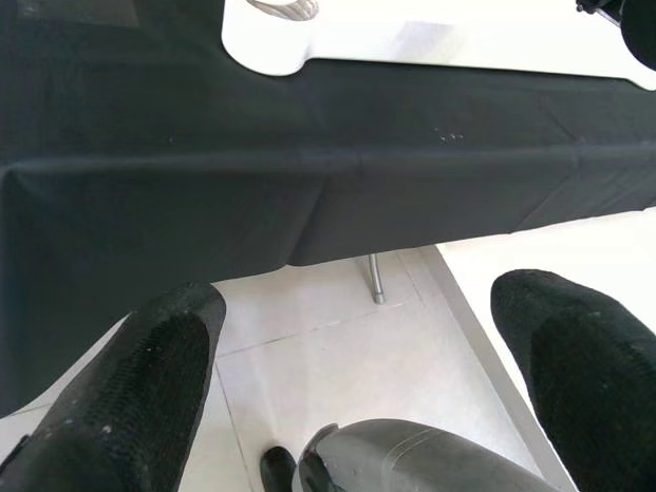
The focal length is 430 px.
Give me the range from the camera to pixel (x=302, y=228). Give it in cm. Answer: 30.8 centimetres
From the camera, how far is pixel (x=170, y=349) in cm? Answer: 7.2 centimetres
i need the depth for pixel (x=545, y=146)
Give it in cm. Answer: 37.6 centimetres
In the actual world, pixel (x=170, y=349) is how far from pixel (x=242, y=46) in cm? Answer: 24.4 centimetres
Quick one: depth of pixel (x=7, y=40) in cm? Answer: 23.0 centimetres
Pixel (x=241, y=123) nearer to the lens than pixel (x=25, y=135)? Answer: no
